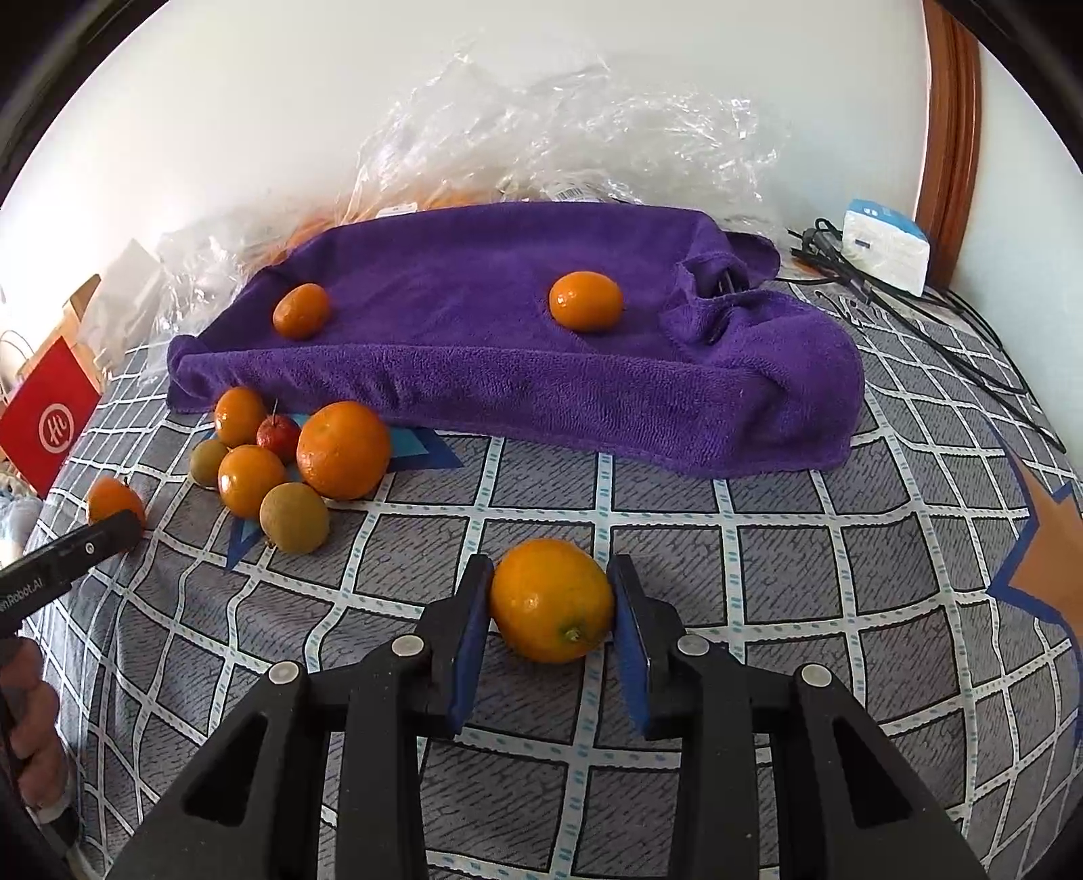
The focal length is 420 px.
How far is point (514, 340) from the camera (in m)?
0.202
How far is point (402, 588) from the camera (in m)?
0.126
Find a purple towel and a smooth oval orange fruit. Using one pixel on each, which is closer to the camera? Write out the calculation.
Purple towel: pixel (716, 377), depth ~ 12.7 cm
Smooth oval orange fruit: pixel (550, 597), depth ~ 9.4 cm
Comparison: 9.4 < 12.7
Closer to the camera: smooth oval orange fruit
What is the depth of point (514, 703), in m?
0.098
